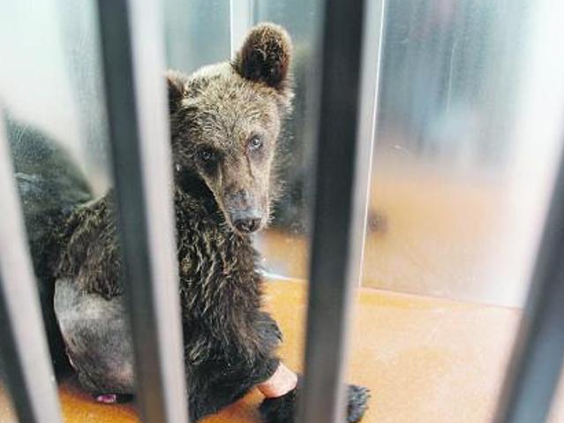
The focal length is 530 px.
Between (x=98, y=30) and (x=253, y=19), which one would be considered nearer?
(x=98, y=30)

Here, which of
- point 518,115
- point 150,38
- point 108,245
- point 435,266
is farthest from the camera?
point 435,266

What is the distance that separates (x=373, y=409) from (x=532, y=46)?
0.80m

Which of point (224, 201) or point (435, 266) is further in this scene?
point (435, 266)

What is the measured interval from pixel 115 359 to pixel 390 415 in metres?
0.55

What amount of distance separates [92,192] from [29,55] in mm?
332

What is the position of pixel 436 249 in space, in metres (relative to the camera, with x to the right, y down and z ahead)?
(0.39, 0.10, 1.38)

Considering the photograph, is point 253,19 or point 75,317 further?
point 253,19

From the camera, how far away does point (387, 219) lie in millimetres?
1371

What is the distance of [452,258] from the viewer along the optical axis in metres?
1.37

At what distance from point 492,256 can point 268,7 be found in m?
0.81

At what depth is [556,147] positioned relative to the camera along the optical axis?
210 mm

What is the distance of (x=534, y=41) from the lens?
1.10 meters

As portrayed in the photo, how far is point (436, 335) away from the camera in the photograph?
4.23 feet

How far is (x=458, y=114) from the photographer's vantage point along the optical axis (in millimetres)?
1244

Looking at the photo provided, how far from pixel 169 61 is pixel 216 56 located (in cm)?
13

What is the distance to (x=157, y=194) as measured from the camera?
223 mm

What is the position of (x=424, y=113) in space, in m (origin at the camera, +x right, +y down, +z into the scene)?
(0.33, -0.23, 1.26)

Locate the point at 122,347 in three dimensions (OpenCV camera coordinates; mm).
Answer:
(-310, 264, 1018)

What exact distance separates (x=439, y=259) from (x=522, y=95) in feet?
1.44

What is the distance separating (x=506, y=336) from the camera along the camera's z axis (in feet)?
4.13

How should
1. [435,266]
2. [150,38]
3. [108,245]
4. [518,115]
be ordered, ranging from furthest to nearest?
1. [435,266]
2. [518,115]
3. [108,245]
4. [150,38]

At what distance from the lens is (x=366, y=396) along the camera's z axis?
110cm
